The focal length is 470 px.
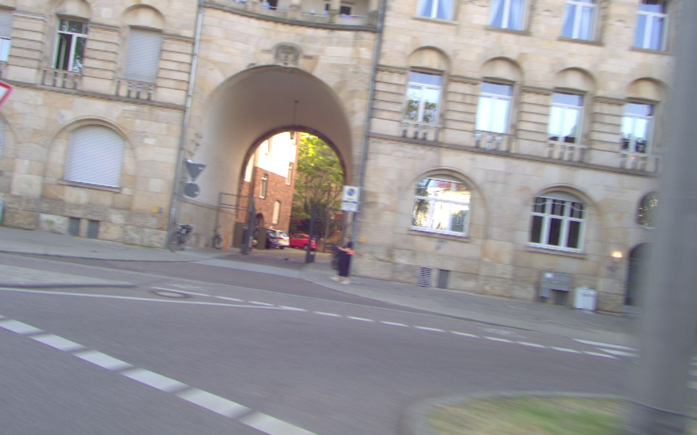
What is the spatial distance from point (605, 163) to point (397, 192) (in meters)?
8.38

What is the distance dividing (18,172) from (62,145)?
6.31 feet

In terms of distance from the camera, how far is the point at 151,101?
1838 cm

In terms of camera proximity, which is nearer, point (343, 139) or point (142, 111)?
point (142, 111)

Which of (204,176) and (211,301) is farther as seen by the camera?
(204,176)

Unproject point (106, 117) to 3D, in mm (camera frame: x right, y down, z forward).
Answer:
(-9515, -3786, 18280)

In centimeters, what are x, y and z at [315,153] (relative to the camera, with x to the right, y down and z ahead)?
(-364, -679, 5235)

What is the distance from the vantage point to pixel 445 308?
12.8m

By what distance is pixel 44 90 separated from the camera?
715 inches

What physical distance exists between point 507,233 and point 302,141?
39.3 metres

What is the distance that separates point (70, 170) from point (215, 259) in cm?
688

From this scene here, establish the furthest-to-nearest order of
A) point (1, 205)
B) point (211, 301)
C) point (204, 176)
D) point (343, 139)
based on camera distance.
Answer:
point (343, 139)
point (204, 176)
point (1, 205)
point (211, 301)

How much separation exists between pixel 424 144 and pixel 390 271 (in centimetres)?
503

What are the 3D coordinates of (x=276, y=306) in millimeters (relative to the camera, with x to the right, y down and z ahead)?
(-1428, 1689, 9188)

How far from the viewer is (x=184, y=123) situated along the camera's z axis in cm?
1860

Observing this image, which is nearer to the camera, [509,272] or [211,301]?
[211,301]

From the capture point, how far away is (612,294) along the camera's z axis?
19.0m

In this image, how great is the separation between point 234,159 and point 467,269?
50.3 ft

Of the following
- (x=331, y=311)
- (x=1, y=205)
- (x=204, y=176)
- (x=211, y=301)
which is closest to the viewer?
(x=211, y=301)

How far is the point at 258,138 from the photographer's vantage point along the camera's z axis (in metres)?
30.3

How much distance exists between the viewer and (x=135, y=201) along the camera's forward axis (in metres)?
18.2

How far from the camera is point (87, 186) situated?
18266 millimetres

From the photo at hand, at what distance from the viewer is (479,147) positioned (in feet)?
62.7
